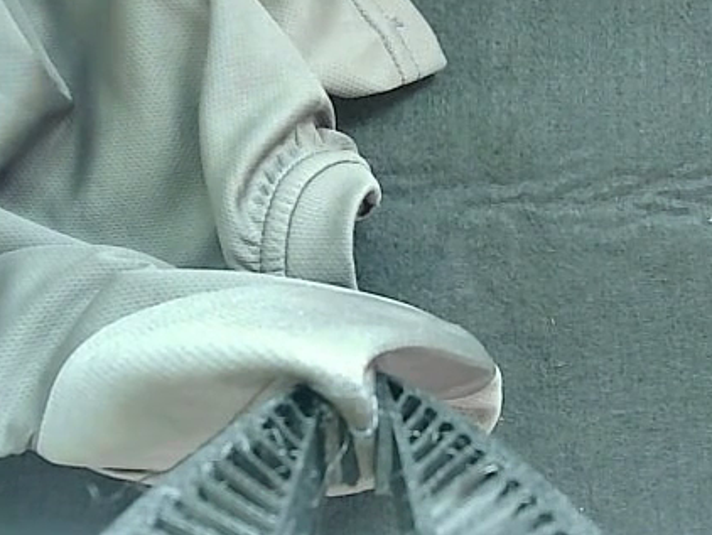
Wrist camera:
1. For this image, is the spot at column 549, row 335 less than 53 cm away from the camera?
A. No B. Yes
B
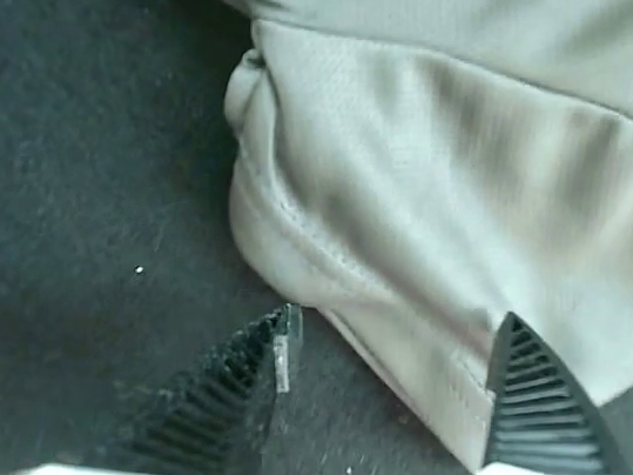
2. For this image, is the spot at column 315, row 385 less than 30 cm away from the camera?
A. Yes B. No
A
